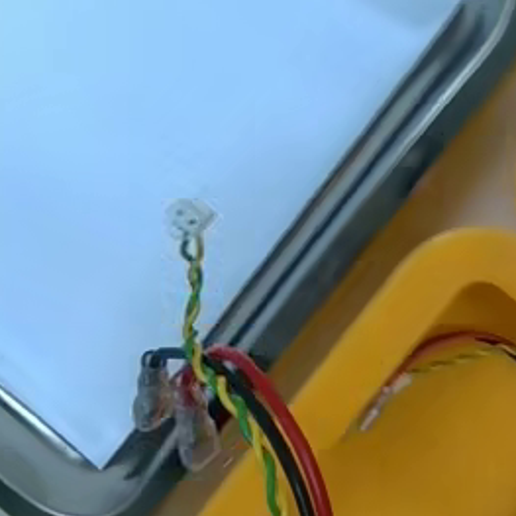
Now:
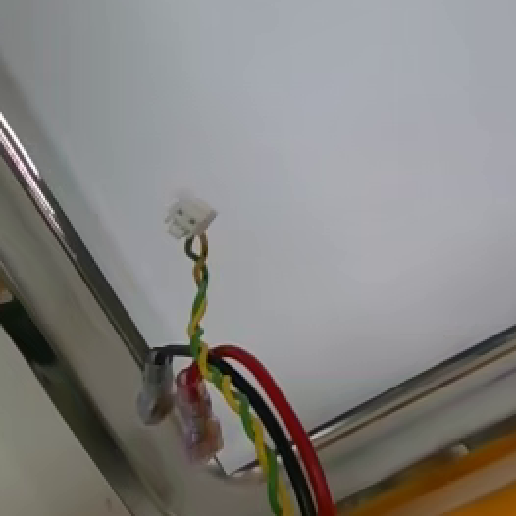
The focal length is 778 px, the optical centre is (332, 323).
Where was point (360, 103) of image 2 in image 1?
[73, 108]
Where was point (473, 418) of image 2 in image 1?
[254, 329]
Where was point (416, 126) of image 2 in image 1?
[124, 107]
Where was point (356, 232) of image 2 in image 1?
[116, 215]
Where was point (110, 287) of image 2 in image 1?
out of view
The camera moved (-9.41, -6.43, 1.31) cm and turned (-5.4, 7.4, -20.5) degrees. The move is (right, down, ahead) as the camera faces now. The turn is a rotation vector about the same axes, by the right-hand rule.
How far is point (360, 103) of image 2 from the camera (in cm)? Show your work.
Match in image 1: (73, 108)
Lens distortion: small
Corrected for the turn = (73, 108) rotated by (5.4, -7.4, 20.5) degrees = (61, -88)
Disparity in x = 61 − 360 = -299 px
Pixels from centre = 61 − 332 = -271 px
Depth = (focal length × move right − pixels from centre × move ahead) ÷ disparity = (778 × (-9.41) − (-271) × 1.31) ÷ (-299) = (-7320.98 − (-355.01)) ÷ (-299) = -6965.97 ÷ (-299) = 23.3 cm
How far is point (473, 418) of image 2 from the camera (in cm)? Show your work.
Match in image 1: (254, 329)
Lens distortion: small
Corrected for the turn = (254, 329) rotated by (5.4, -7.4, 20.5) degrees = (168, 210)
Disparity in x = 168 − 473 = -305 px
Pixels from centre = 168 − 332 = -164 px
Depth = (focal length × move right − pixels from centre × move ahead) ÷ disparity = (778 × (-9.41) − (-164) × 1.31) ÷ (-305) = (-7320.98 − (-214.84)) ÷ (-305) = -7106.14 ÷ (-305) = 23.3 cm
